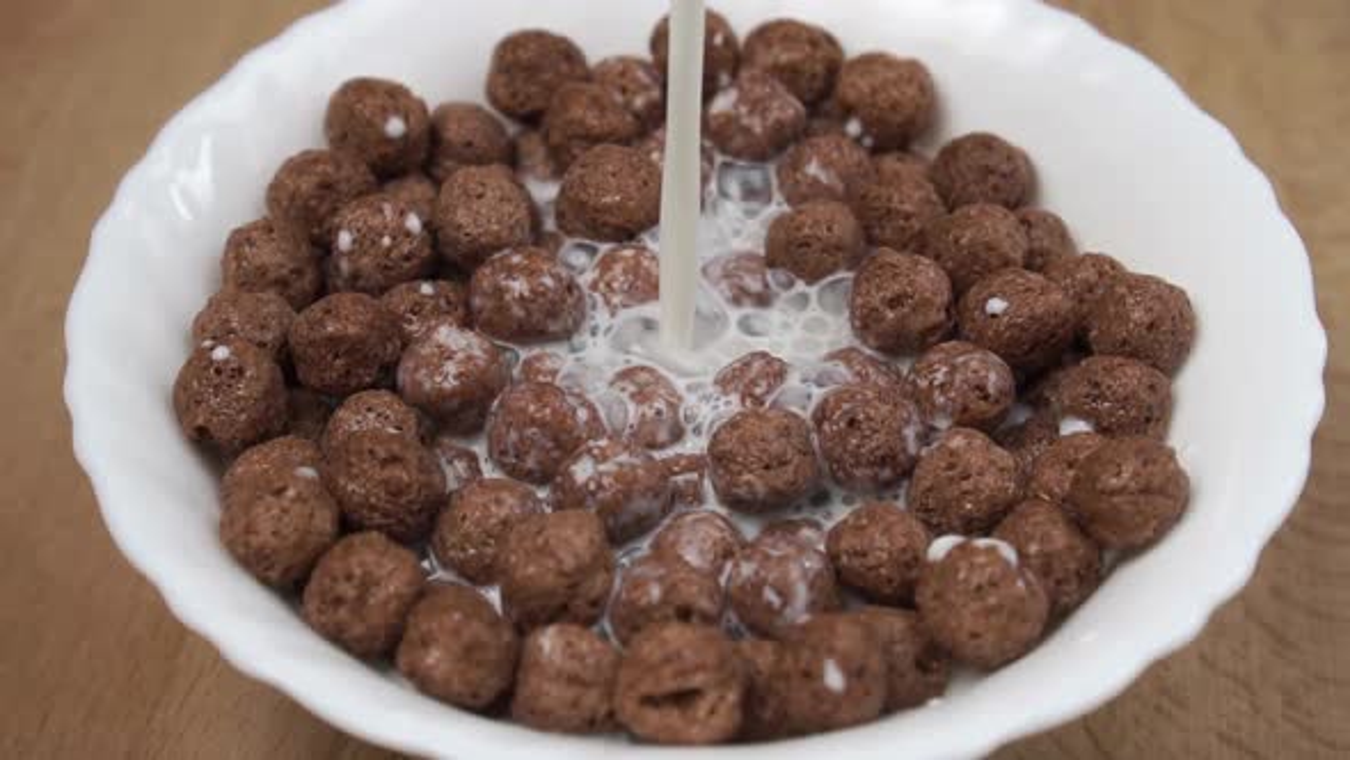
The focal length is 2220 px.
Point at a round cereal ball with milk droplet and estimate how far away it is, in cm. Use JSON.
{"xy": [982, 603], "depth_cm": 20.9}
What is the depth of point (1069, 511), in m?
0.22
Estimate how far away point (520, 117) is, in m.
0.27
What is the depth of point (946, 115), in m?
0.28
